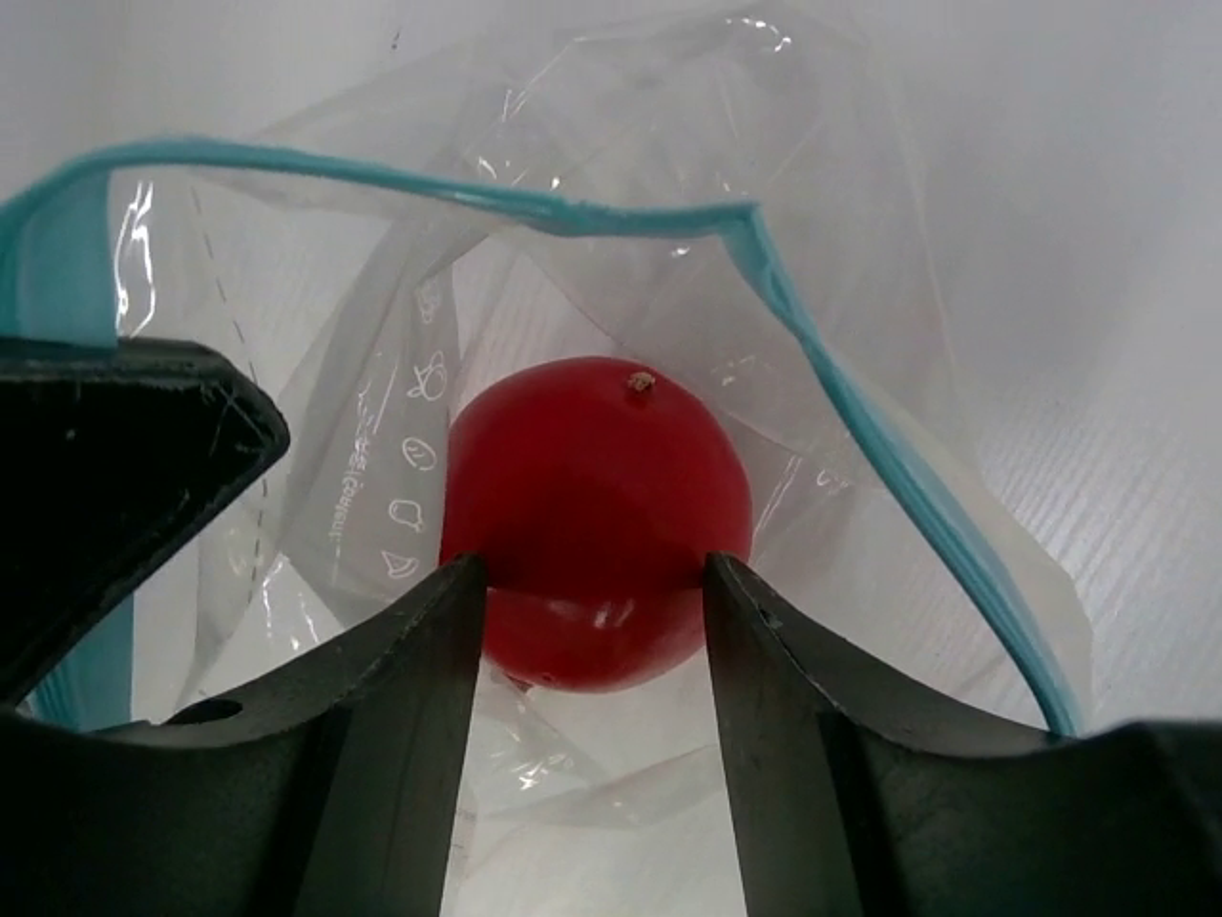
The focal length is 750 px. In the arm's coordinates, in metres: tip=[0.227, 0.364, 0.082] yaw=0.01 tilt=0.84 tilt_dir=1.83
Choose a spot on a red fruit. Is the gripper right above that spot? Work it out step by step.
Red fruit: at (596, 516)
Where the gripper would land: (592, 566)
Gap right in the image: about 0.003 m
Gap up in the image: about 0.011 m
Image right, in the arm's axes = (cos(yaw), sin(yaw)) = (cos(0.01), sin(0.01)) = (1.000, 0.010)
Image up, in the arm's axes = (-sin(yaw), cos(yaw)) = (-0.010, 1.000)
Move = gap right * image right + gap up * image up = 0.003 * (1.000, 0.010) + 0.011 * (-0.010, 1.000) = (0.003, 0.011) m
Goal = tip + move = (0.227, 0.364) + (0.003, 0.011) = (0.230, 0.375) m
Distance to move = sqrt(0.003^2 + 0.011^2) = 0.011 m
Lined up (within 0.02 m)? 0.011 < 0.02, so yes
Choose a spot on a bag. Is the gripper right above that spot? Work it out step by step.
Bag: at (631, 115)
Where the gripper would land: (592, 566)
Gap right in the image: about -0.007 m, after correcting for the viewing angle (in raw pixels, the point is right of the landing spot)
Gap up in the image: about 0.110 m
Image right, in the arm's axes = (cos(yaw), sin(yaw)) = (cos(0.01), sin(0.01)) = (1.000, 0.010)
Image up, in the arm's axes = (-sin(yaw), cos(yaw)) = (-0.010, 1.000)
Move = gap right * image right + gap up * image up = -0.007 * (1.000, 0.010) + 0.110 * (-0.010, 1.000) = (-0.008, 0.110) m
Goal = tip + move = (0.227, 0.364) + (-0.008, 0.110) = (0.219, 0.474) m
Distance to move = sqrt((-0.008)^2 + 0.110^2) = 0.110 m
Lined up (within 0.02 m)? 0.110 >= 0.02, so no
